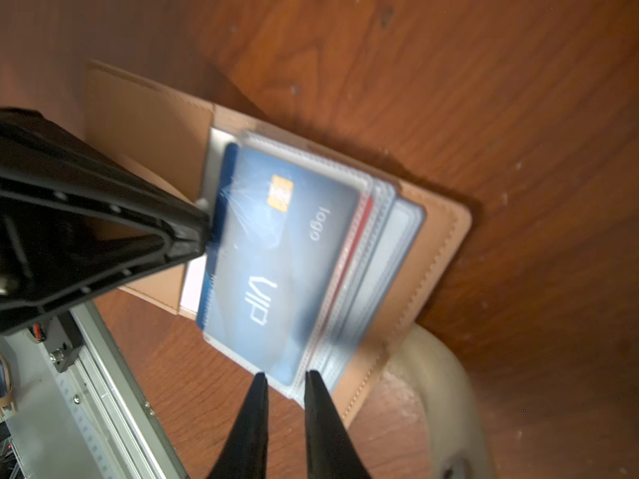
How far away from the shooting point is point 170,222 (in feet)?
0.324

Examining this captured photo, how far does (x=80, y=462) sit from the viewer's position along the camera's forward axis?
0.993 feet

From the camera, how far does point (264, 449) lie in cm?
7.4

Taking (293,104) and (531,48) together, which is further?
(293,104)

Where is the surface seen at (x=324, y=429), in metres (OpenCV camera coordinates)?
(0.001, 0.044, 0.068)

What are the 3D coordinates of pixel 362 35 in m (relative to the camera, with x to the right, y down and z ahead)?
(0.013, -0.063, 0.089)

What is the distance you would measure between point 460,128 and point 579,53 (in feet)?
0.088

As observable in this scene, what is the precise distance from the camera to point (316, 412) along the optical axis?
7.4cm

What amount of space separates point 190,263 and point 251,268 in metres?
0.041

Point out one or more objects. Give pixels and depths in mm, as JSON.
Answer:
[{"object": "sleeves", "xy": [382, 232], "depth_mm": 90}]

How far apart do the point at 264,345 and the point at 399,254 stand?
0.224 ft

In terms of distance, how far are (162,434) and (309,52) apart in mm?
296

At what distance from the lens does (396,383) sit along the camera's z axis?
0.366 feet

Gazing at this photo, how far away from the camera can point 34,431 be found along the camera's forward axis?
380mm

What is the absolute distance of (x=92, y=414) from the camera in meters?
0.248

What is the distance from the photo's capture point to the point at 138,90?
4.27 inches

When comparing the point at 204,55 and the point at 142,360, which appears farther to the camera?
the point at 142,360

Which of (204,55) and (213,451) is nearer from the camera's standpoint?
(204,55)
